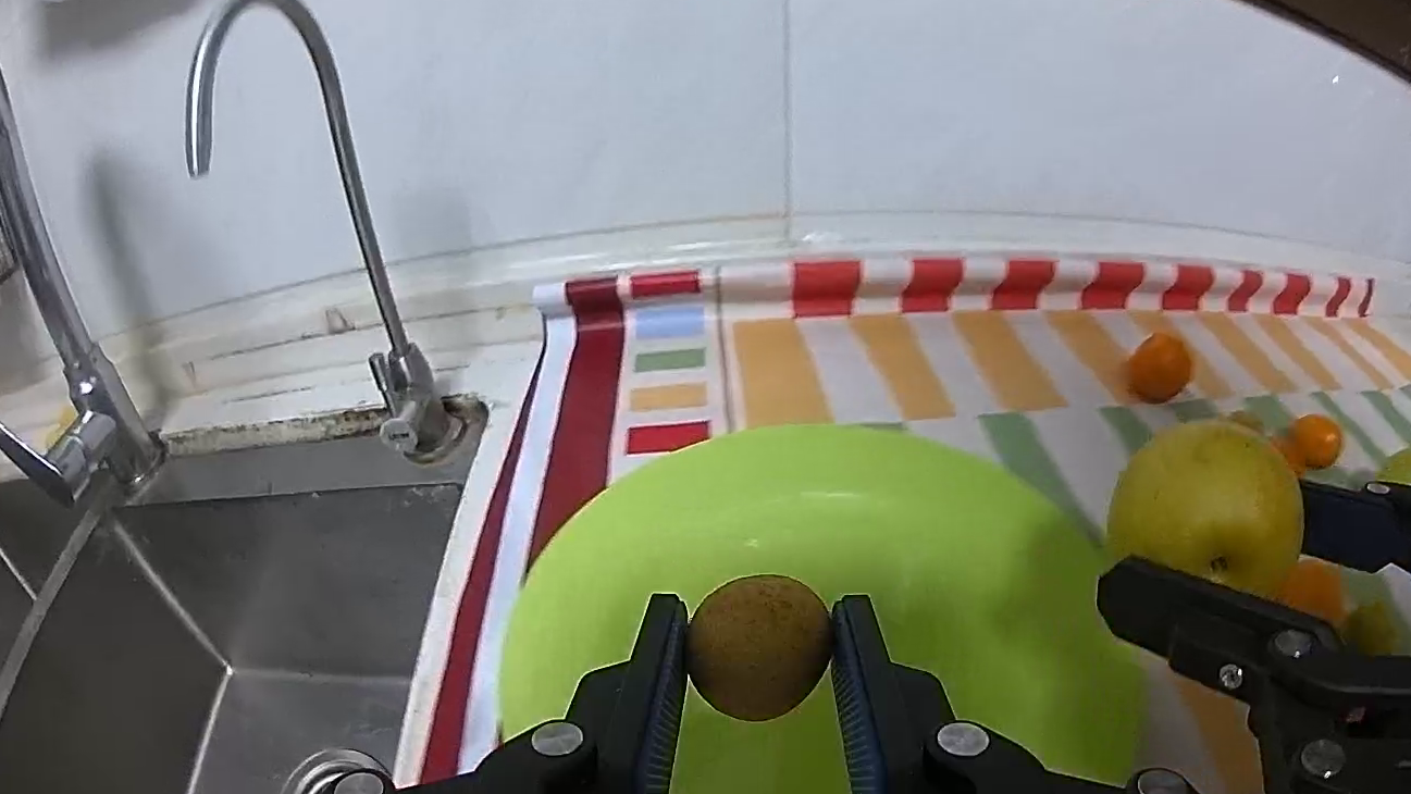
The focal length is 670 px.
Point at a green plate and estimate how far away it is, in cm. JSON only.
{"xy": [980, 581], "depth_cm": 24.2}
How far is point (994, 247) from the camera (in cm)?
40.9
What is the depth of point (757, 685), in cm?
10.7
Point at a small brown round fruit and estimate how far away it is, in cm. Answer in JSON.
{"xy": [763, 630], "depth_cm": 10.7}
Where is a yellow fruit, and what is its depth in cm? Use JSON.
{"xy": [1210, 503], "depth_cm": 11.1}
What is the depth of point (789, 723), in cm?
20.4
